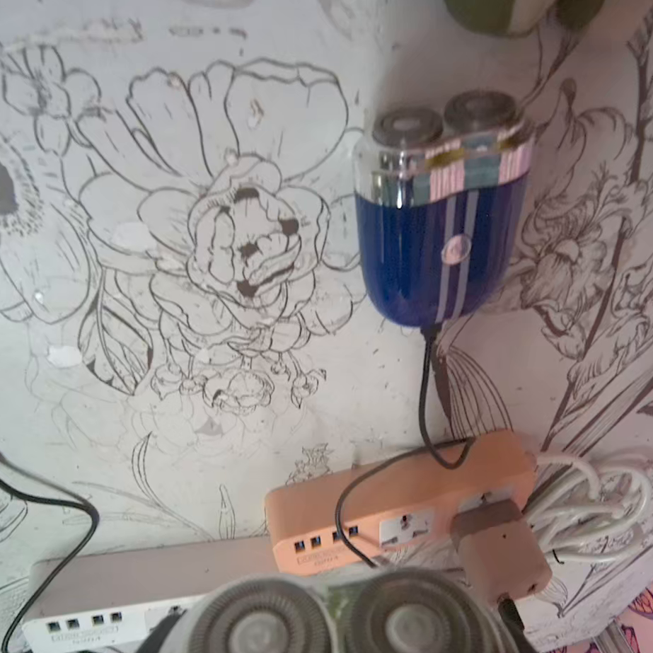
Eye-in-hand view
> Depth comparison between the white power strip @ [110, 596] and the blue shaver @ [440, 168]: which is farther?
the white power strip
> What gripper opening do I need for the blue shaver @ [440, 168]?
about 2.1 in
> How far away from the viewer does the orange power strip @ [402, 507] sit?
about 10.6 in
